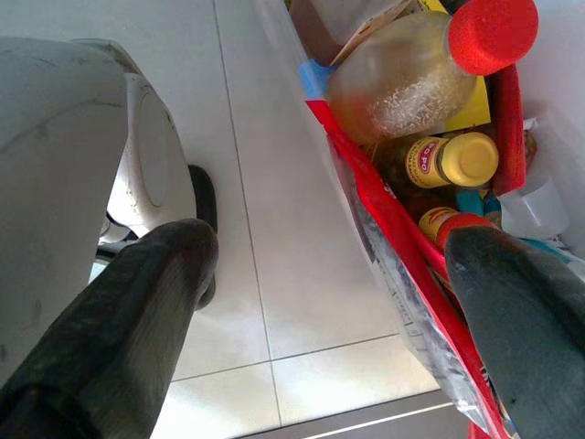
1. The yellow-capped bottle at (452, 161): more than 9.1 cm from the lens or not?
Yes
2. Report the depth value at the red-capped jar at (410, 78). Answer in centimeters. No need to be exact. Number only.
21
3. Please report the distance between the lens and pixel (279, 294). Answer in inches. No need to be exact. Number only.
23
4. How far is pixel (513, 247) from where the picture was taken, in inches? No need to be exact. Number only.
3
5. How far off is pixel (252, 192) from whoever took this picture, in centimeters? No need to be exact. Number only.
57
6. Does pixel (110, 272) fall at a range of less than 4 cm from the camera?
No
